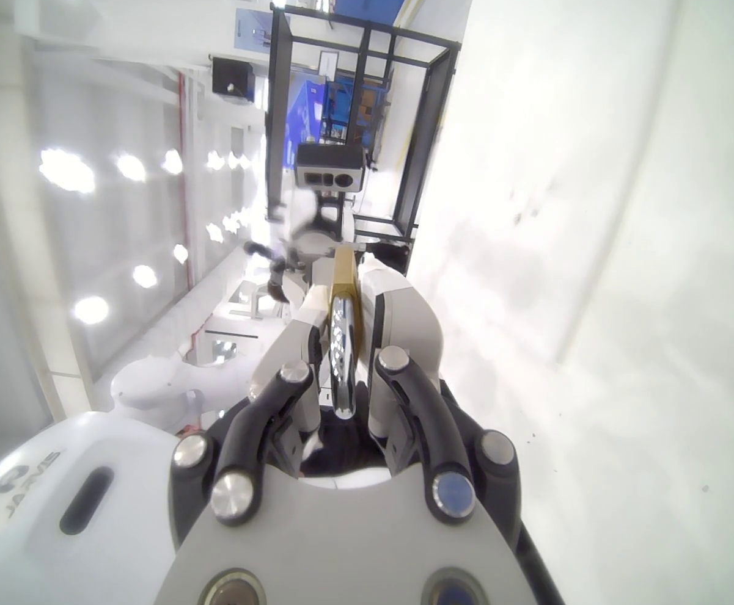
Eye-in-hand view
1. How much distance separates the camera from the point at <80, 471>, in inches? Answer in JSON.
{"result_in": 10.5}
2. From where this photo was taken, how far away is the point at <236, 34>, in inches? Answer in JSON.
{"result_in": 140.0}
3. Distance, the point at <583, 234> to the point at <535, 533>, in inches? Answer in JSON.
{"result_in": 9.7}
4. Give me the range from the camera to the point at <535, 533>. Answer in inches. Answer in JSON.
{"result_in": 9.4}
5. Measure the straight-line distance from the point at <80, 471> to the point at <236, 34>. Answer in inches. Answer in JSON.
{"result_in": 204.0}
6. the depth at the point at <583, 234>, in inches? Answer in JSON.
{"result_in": 9.1}
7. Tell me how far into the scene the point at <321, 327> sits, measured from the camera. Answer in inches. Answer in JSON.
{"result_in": 4.2}
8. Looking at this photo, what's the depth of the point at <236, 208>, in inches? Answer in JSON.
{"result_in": 232.1}
